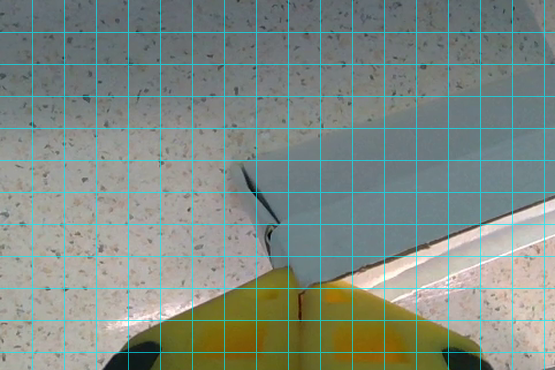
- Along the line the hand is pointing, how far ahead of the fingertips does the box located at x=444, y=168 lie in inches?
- 1.4 inches in the pointing direction.
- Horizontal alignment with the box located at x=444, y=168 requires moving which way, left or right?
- Should be right.
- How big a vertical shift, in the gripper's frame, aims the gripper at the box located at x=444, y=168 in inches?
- Around 0.4 inches up, I think.
